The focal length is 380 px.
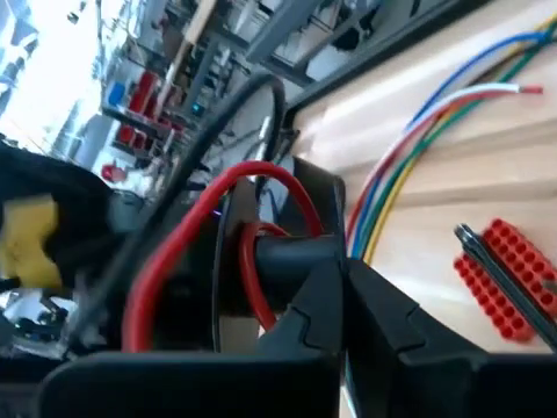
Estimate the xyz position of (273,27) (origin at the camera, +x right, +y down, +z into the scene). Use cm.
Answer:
(-2.2, -85.2, 176.5)

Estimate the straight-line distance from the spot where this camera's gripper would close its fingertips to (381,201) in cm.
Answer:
27.2

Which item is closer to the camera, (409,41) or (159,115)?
(409,41)

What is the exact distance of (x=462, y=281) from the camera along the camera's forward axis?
10.10 inches

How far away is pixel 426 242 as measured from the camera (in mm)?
300

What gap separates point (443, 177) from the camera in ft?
1.007

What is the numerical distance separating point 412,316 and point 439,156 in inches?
11.33

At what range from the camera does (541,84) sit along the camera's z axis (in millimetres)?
251

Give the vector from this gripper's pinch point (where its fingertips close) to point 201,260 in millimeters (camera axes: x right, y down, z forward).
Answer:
(-50, 3, 43)

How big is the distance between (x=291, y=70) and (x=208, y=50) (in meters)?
3.220

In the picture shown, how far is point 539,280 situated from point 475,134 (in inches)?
5.57

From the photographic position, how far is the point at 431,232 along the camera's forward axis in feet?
0.983

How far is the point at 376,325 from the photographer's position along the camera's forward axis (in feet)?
0.224

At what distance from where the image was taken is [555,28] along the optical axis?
25.4 centimetres

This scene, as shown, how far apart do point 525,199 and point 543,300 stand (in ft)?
0.241

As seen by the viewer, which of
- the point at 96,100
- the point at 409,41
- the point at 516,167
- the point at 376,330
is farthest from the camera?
the point at 96,100

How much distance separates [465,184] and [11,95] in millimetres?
5504

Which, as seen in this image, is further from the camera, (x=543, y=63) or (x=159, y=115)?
(x=159, y=115)

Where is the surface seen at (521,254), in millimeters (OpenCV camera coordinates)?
(142, 27, 209)

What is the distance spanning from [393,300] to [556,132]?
0.231m

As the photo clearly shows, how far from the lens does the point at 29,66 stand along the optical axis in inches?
181.71

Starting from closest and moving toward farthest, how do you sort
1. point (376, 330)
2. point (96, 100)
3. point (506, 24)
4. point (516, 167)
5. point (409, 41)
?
point (376, 330) → point (516, 167) → point (506, 24) → point (409, 41) → point (96, 100)

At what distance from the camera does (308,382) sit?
0.035m

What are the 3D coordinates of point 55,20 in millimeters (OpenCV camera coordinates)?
(-2651, -2250, 4677)

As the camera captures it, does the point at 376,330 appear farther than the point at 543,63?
No

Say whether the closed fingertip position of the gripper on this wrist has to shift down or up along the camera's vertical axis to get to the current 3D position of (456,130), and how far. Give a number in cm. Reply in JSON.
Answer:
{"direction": "up", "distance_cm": 8.5}

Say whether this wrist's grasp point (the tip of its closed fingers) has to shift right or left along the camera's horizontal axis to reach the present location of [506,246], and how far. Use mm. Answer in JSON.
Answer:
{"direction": "right", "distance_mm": 121}
